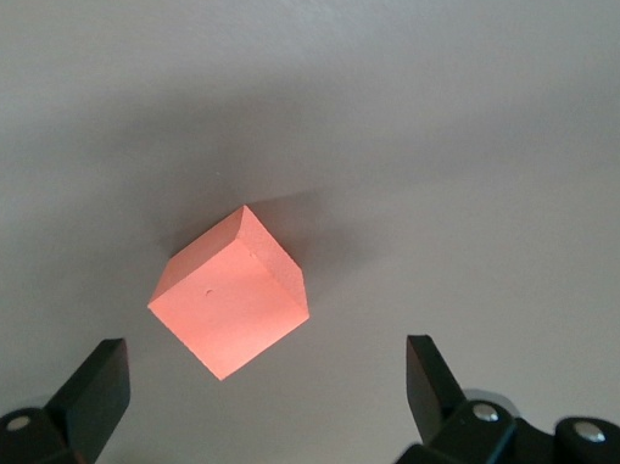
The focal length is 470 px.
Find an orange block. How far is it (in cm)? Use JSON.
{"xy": [228, 292], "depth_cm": 24.9}
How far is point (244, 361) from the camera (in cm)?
25.9
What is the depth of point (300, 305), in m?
0.258
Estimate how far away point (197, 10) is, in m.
0.264
